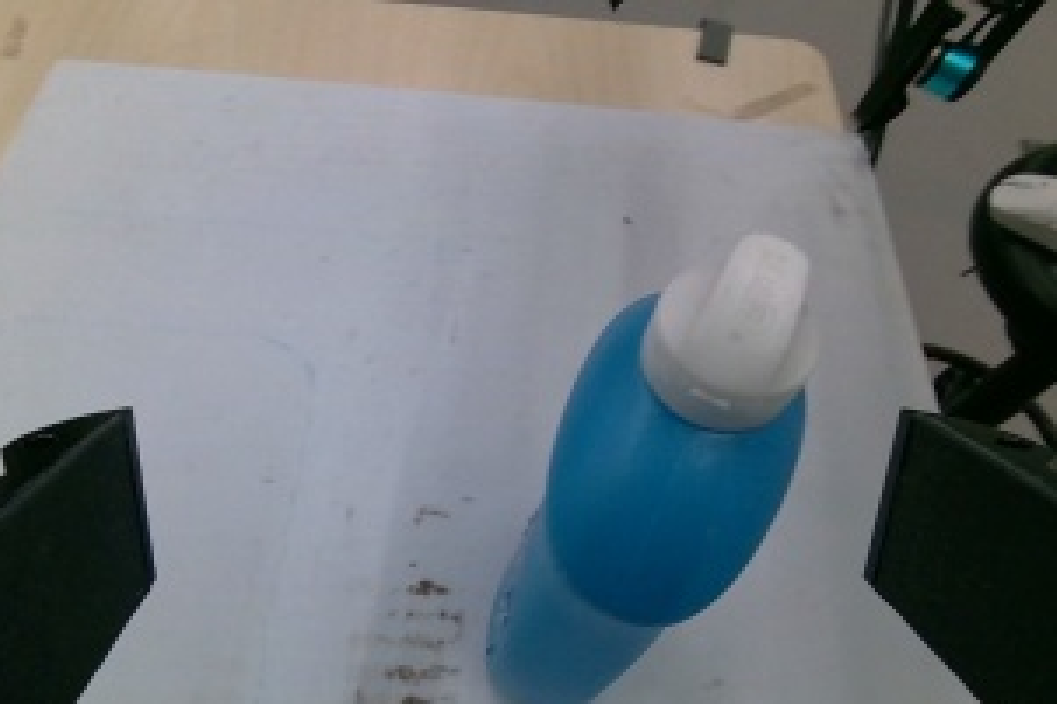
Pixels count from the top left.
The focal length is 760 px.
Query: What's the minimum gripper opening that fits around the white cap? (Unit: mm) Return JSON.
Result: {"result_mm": 30}
